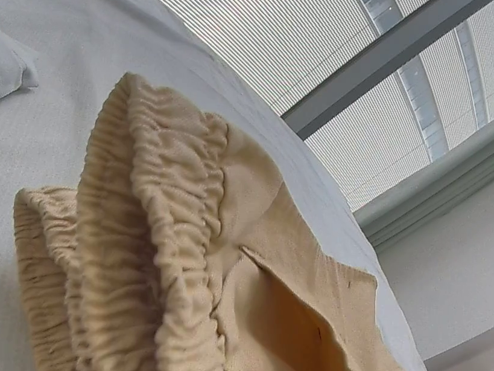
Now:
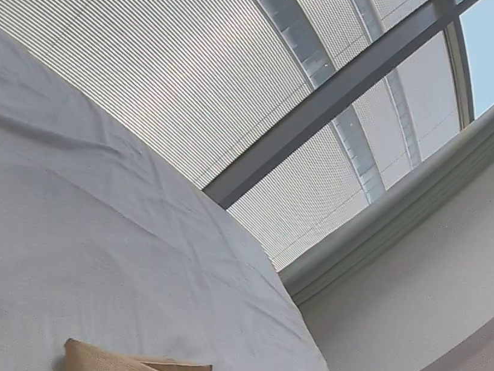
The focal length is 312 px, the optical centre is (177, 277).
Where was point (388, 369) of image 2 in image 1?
[452, 326]
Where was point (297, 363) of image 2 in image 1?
[386, 298]
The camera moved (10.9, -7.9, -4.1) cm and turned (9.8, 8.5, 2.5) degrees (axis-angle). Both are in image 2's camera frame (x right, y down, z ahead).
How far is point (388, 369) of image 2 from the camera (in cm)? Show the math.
Same point in image 1: (452, 326)
Lens distortion: too large to triangulate
Depth by eye ≈ 163.1 cm
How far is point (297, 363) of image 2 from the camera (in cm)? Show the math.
Same point in image 1: (386, 298)
Lens distortion: too large to triangulate
Depth by eye ≈ 83.3 cm
